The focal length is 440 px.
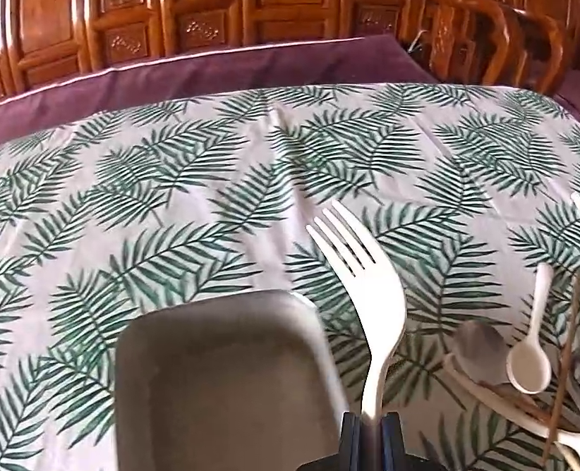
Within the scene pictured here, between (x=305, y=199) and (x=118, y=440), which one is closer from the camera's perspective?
(x=118, y=440)

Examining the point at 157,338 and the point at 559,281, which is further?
the point at 559,281

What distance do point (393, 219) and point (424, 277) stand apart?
73mm

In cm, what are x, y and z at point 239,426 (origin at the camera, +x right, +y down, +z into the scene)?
(-3.4, 11.5, 24.6)

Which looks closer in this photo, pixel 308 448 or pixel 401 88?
pixel 308 448

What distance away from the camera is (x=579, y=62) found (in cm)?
119.8

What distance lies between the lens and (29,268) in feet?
1.193

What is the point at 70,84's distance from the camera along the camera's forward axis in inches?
40.63

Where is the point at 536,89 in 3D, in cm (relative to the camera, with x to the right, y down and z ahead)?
(48.8, -33.1, 76.7)

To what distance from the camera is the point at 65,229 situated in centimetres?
40.1

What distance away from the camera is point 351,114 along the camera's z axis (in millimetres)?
547

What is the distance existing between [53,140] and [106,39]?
2.326 feet

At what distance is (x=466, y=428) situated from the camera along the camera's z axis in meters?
0.239

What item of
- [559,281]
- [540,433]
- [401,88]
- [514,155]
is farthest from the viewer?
[401,88]

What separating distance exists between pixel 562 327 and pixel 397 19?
1.111 meters

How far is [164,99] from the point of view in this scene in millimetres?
877

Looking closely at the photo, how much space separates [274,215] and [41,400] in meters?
0.251

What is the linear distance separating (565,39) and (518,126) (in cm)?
33.3

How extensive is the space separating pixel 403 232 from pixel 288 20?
97.0 centimetres

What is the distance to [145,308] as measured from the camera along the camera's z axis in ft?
1.057

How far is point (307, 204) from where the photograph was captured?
0.406 metres

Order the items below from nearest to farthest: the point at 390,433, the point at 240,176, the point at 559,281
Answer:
the point at 390,433 → the point at 559,281 → the point at 240,176

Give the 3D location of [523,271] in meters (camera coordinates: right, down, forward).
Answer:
(0.202, 0.026, 0.339)
